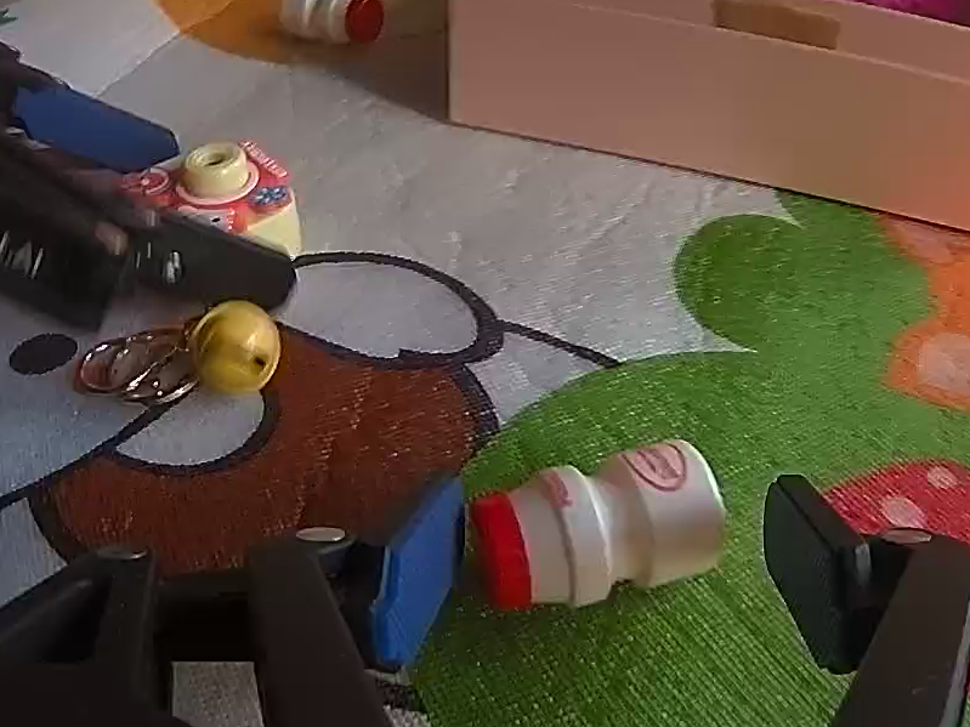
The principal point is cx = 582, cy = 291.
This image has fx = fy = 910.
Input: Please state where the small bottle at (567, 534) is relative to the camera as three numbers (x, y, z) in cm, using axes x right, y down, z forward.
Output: [-0.6, 3.8, 12.9]
